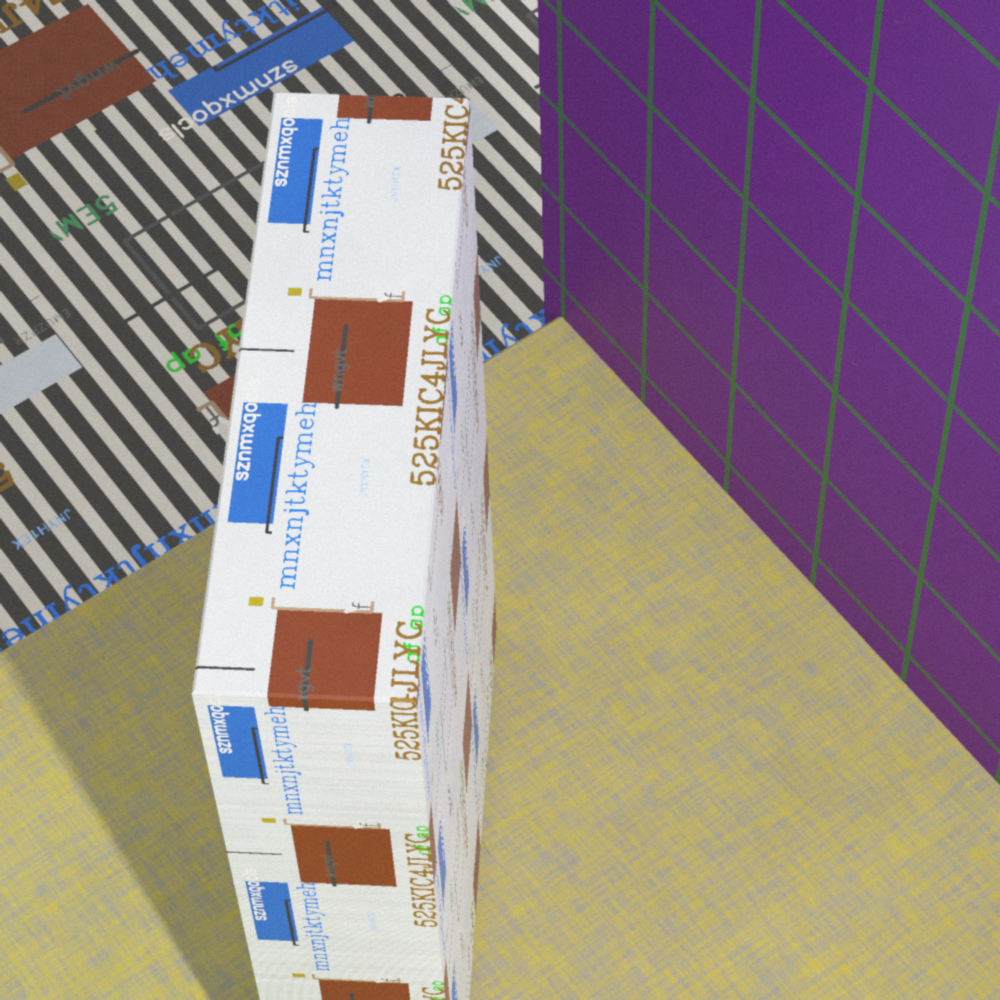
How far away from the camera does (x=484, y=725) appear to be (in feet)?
3.43

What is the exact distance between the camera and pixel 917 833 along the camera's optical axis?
3.443 feet

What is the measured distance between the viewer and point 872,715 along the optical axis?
3.529 feet

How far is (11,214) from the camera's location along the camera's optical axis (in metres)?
2.33

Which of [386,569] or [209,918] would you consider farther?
[209,918]

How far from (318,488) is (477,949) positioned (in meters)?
0.29

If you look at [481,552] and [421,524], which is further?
[481,552]

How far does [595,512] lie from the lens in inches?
44.36

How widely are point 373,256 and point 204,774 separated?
304mm

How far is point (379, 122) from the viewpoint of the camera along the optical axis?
85.1 centimetres

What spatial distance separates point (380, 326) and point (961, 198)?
0.588 ft

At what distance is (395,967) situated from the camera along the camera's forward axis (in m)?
0.88

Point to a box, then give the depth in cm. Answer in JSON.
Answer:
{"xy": [355, 560], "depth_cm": 77.0}

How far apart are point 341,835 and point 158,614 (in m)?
0.31

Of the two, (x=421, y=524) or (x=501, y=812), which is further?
(x=501, y=812)

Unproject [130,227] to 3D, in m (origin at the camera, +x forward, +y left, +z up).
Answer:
(2.316, 0.285, 0.210)

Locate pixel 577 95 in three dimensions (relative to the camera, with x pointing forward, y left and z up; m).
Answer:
(1.055, -0.027, 0.142)

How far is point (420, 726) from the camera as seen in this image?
76.4cm
